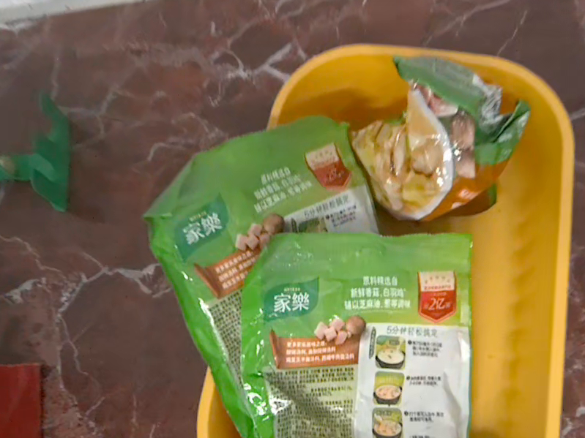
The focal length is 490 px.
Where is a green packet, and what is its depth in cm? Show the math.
Location: (356, 306)
Endpoints: (243, 379), (470, 375)
Apparent size = √((470 - 243)² + (379 - 375)²) = 227 px
Real size ≈ 12.6 cm
Distance = focal length × real size / apparent size = 490 × 12.6 / 227 = 27.2 cm
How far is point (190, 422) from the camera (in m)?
0.302
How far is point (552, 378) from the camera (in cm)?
22.3
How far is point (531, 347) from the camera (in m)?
0.253
